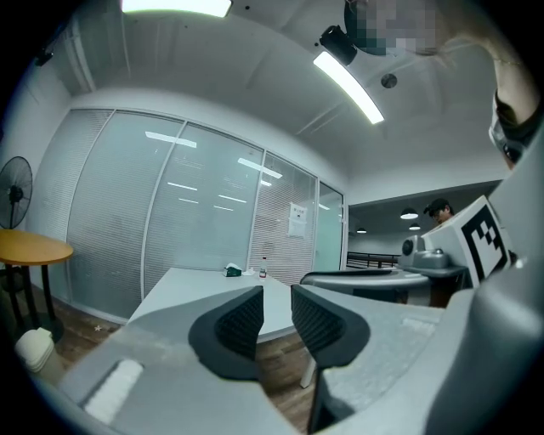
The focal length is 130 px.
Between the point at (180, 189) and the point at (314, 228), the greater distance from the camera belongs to the point at (314, 228).
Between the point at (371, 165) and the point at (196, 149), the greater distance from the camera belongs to the point at (371, 165).
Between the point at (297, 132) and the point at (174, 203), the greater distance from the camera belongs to the point at (297, 132).
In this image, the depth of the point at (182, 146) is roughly 111.1 cm.
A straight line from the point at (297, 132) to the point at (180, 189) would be 207.4 cm long.
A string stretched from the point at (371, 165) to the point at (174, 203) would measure 338.0 cm.
